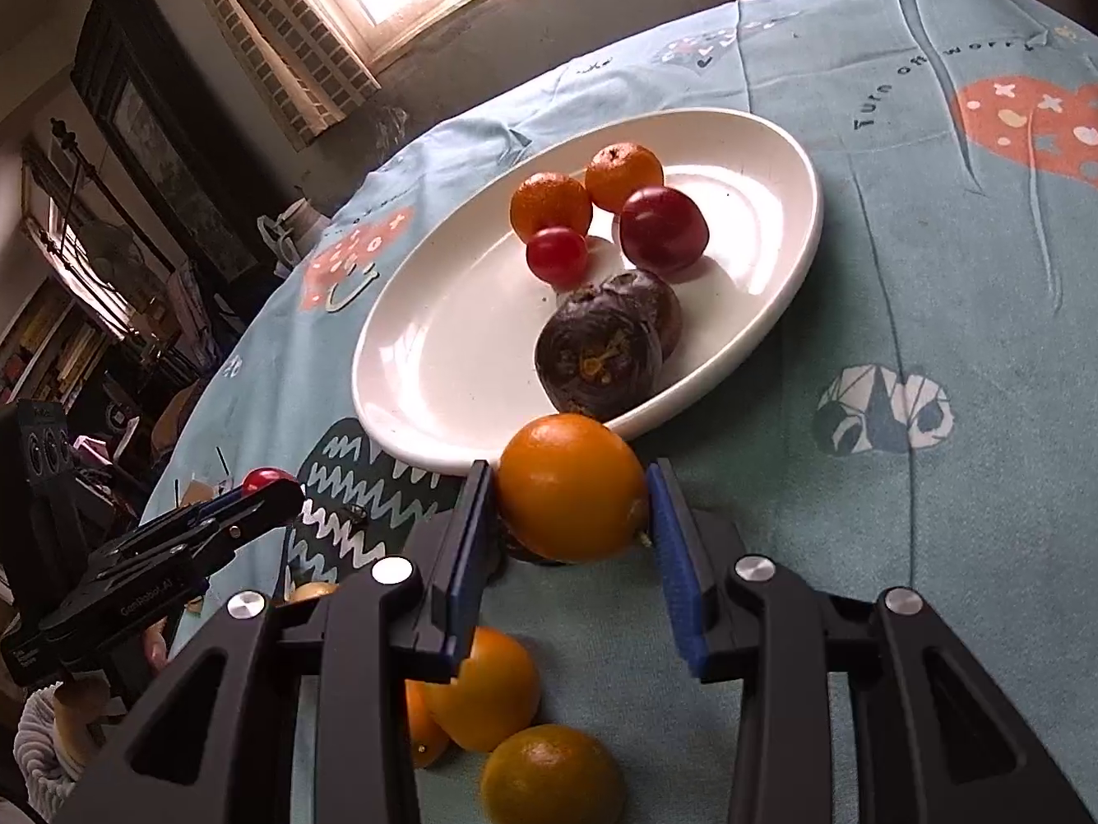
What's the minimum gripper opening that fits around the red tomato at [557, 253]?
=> Roughly 3.1 cm.
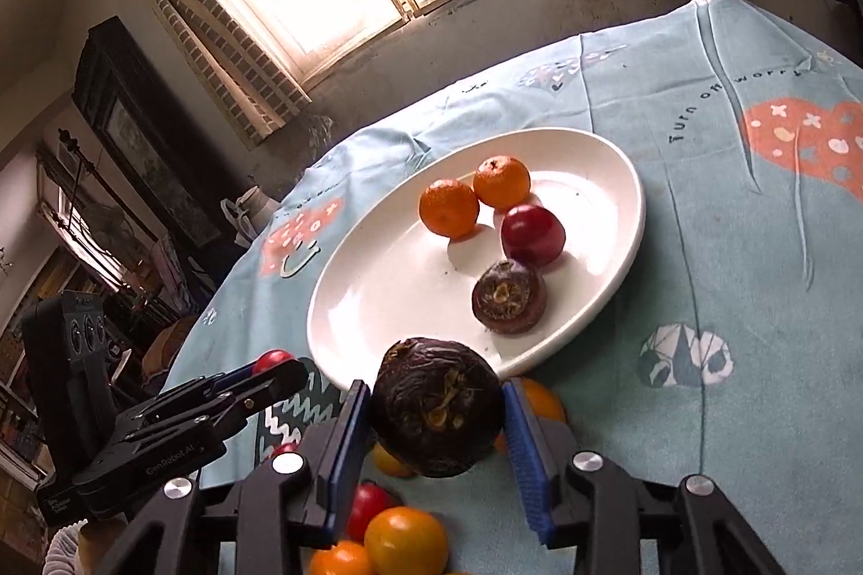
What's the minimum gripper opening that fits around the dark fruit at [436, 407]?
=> Roughly 4.1 cm.
